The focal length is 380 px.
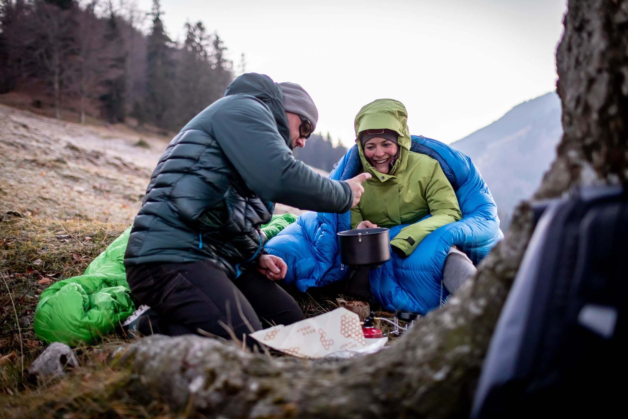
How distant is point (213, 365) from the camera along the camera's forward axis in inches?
49.3

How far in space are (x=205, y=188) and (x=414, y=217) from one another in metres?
2.13

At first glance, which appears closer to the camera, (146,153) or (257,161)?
(257,161)

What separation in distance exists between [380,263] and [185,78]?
1372 inches

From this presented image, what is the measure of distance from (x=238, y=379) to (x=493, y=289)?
82 centimetres

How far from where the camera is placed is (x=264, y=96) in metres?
2.34

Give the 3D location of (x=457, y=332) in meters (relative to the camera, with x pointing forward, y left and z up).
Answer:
(1.07, -0.41, -0.35)

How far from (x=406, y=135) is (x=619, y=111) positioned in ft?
8.50

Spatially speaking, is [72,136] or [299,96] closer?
[299,96]

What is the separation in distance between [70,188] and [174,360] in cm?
785

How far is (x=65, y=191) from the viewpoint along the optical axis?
23.9 ft

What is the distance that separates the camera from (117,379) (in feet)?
4.64

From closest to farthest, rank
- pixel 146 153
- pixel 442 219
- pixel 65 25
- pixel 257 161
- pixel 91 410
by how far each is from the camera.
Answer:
pixel 91 410 < pixel 257 161 < pixel 442 219 < pixel 146 153 < pixel 65 25

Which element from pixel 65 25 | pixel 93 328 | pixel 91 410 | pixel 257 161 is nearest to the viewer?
pixel 91 410

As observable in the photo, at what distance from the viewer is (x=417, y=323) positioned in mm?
1277

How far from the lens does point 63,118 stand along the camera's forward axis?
26.3 meters

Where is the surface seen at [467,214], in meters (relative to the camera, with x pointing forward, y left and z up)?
(3.51, -1.41, -0.04)

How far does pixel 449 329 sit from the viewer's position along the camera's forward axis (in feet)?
3.58

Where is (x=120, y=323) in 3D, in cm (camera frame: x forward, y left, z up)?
(260, 132, -78)

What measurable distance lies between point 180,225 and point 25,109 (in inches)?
1130

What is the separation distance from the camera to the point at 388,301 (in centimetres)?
326

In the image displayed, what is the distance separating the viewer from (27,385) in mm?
1962

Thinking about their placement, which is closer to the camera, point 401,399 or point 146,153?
point 401,399
